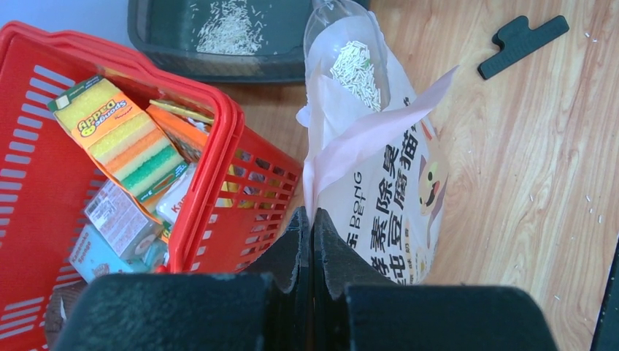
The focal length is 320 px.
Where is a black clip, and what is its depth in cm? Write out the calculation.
Location: (519, 40)
Edges: (508, 23), (527, 54)
Size in pixels = √((527 - 508)² + (54 - 23)²) = 36 px
Physical size ≈ 4.3 cm
Distance = focal length · physical size / size in pixels = 320 · 4.3 / 36 = 38.2 cm
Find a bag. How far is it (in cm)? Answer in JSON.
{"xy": [377, 167], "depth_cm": 21.2}
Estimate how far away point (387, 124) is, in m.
0.190
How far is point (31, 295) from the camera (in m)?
0.438
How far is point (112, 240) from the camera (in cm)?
42.3
